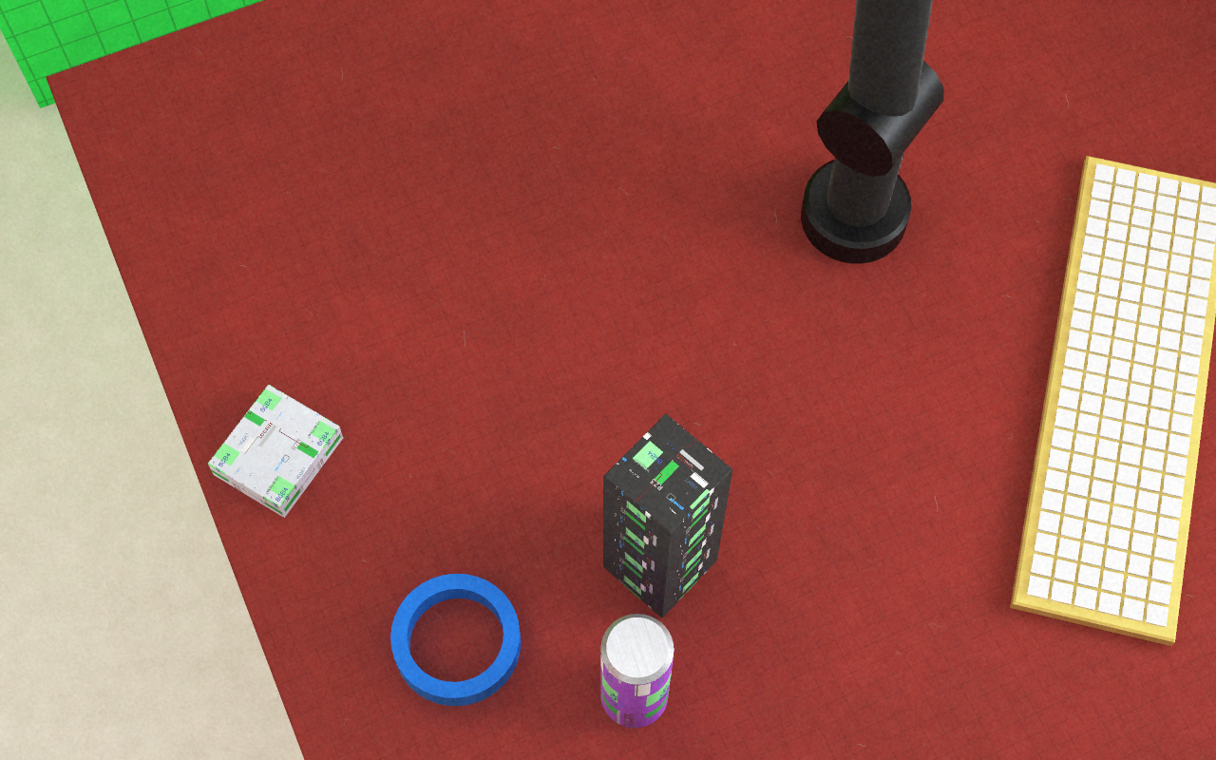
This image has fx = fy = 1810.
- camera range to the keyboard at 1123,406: 5.0 ft.
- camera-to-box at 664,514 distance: 4.2 ft.
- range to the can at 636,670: 4.3 ft.
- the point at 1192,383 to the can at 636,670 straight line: 1.8 ft.
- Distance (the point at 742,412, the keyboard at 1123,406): 1.0 ft.
